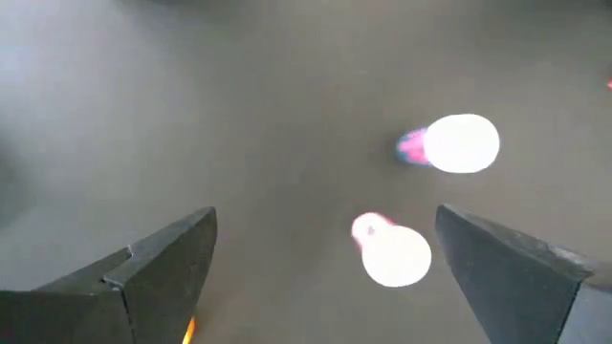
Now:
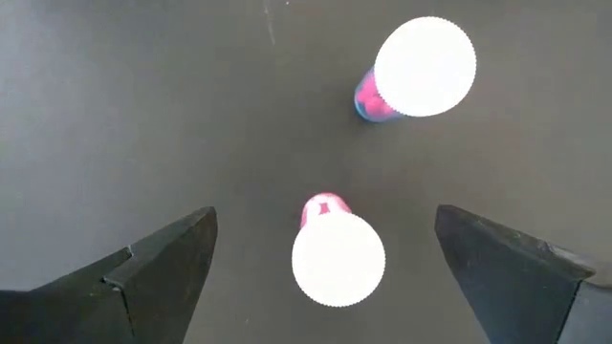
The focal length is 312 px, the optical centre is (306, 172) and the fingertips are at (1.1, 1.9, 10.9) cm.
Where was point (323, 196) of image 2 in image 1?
[368, 216]
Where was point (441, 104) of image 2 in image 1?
[468, 167]
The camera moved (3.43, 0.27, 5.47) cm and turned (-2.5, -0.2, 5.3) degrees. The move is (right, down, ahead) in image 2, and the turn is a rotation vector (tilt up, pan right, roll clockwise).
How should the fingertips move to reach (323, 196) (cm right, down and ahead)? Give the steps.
In image 1: (368, 216)
Lens distortion: small
With the camera's turn undone = (368, 216) rotated by (2.5, 0.2, -5.3) degrees = (372, 196)
Parallax in x = 372 − 323 = 49 px
Pixels from centre = 372 − 306 = 66 px
Depth = (focal length × move right − pixels from centre × move ahead) ÷ parallax = (312 × 3.43 − 66 × 5.47) ÷ 49 = (1070.16 − 361.02) ÷ 49 = 709.14 ÷ 49 = 14.5 cm
Right of the camera = (x − centre x) × depth ÷ focal length = (323 − 306) × 14.5 ÷ 312 = 0.8 cm
Down from the camera = (y − centre y) × depth ÷ focal length = (196 − 172) × 14.5 ÷ 312 = 1.1 cm
From the fingertips = (right, down, depth) − fingertips = (0.8, 1.1, 14.5) − (1.1, 1.9, 10.9) = (-0.3, -0.8, 3.6) cm
Is that point where the fingertips would close? no
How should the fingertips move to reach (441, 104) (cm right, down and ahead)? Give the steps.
In image 1: (468, 167)
Lens distortion: small
With the camera's turn undone = (468, 167) rotated by (2.5, 0.2, -5.3) degrees = (468, 138)
Parallax in y = 138 − 104 = 34 px
Pixels from centre = 138 − 172 = -34 px
Depth = (focal length × move down − pixels from centre × move ahead) ÷ parallax = (312 × 0.27 − (-34) × 5.47) ÷ 34 = (84.24 − (-185.98)) ÷ 34 = 270.22 ÷ 34 = 7.9 cm
Right of the camera = (x − centre x) × depth ÷ focal length = (441 − 306) × 7.9 ÷ 312 = 3.4 cm
Down from the camera = (y − centre y) × depth ÷ focal length = (104 − 172) × 7.9 ÷ 312 = -1.7 cm
From the fingertips = (right, down, depth) − fingertips = (3.4, -1.7, 7.9) − (1.1, 1.9, 10.9) = (2.3, -3.6, -3.0) cm
Is that point where the fingertips would close? no
